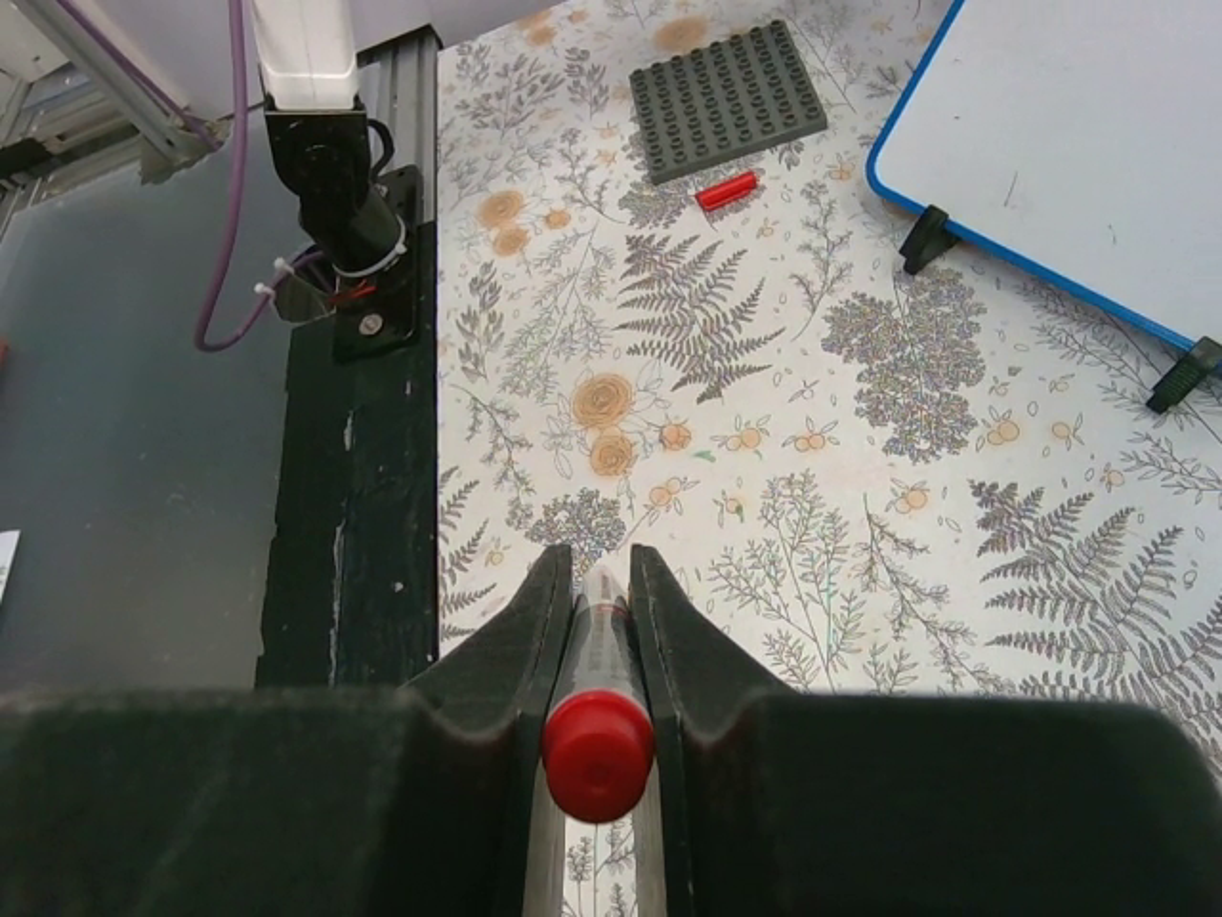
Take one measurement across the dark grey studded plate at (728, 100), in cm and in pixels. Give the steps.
Actual size ≈ 12.7 cm
Opposite edges: (642, 128), (806, 73)
Size in pixels = √((806 − 642)² + (128 − 73)²) = 173 px
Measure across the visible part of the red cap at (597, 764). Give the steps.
Actual size ≈ 1.2 cm
Opposite edges: (597, 690), (597, 822)
Size in pixels = 822 − 690 = 132 px
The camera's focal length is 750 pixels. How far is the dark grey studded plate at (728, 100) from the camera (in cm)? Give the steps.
Distance from the camera = focal length × actual size ÷ size in pixels = 750 × 12.7 ÷ 173 = 55.1 cm
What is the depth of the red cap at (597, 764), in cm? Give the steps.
Distance from the camera = focal length × actual size ÷ size in pixels = 750 × 1.2 ÷ 132 = 6.8 cm
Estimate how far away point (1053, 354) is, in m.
0.395
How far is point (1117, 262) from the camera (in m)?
0.368
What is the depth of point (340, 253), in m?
0.550
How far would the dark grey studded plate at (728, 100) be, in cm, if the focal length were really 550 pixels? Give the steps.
Distance from the camera = focal length × actual size ÷ size in pixels = 550 × 12.7 ÷ 173 = 40.4 cm
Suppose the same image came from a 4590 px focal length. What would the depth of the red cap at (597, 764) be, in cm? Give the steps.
Distance from the camera = focal length × actual size ÷ size in pixels = 4590 × 1.2 ÷ 132 = 41.7 cm
